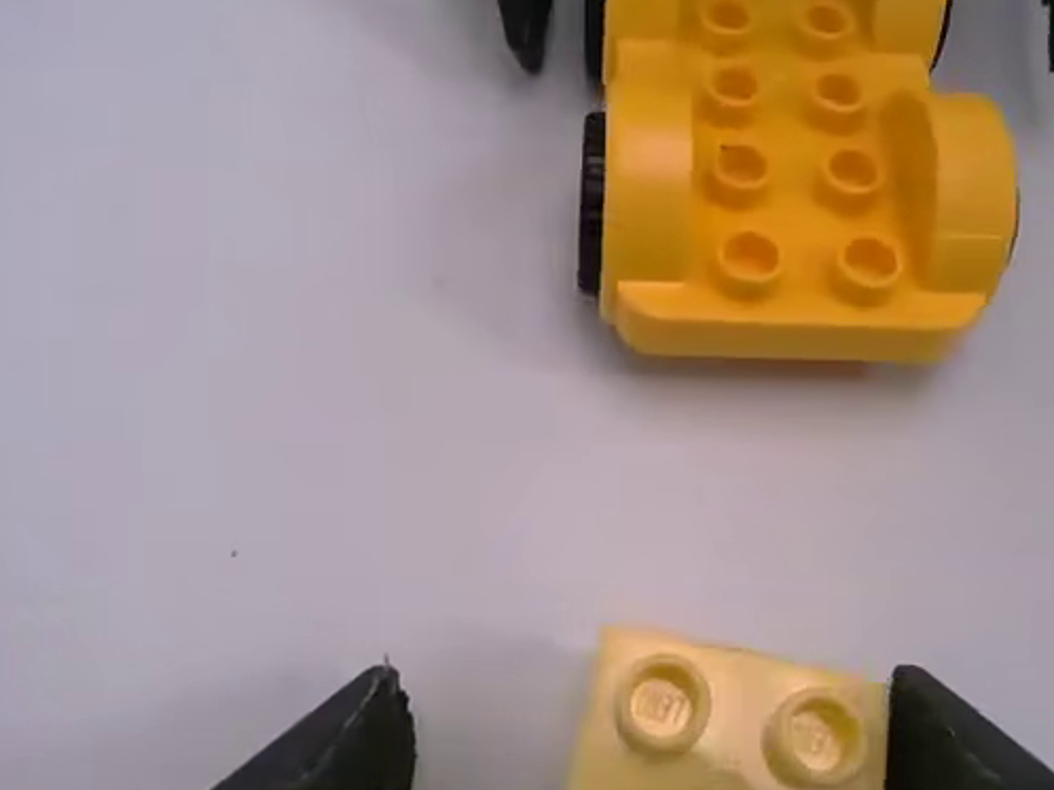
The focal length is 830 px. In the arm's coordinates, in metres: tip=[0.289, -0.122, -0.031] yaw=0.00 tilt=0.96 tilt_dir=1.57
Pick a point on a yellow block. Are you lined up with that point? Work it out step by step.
Yellow block: at (727, 782)
Spot straight below the gripper: (638, 714)
Gap right in the picture ≈ 0.009 m
Gap up in the picture ≈ -0.008 m
Picture right, in the arm's axes = (cos(yaw), sin(yaw)) = (cos(0.00), sin(0.00)) = (1.000, 0.000)
Picture up, in the arm's axes = (-sin(yaw), cos(yaw)) = (0.000, 1.000)
Move = gap right * picture right + gap up * picture up = 0.009 * (1.000, 0.000) + (-0.008) * (0.000, 1.000) = (0.009, -0.008) m
Goal = tip + move = (0.289, -0.122) + (0.009, -0.008) = (0.298, -0.130) m
Length of the move = sqrt(0.009^2 + (-0.008)^2) = 0.012 m
Lined up (within 0.02 m)? 0.012 < 0.02, so yes
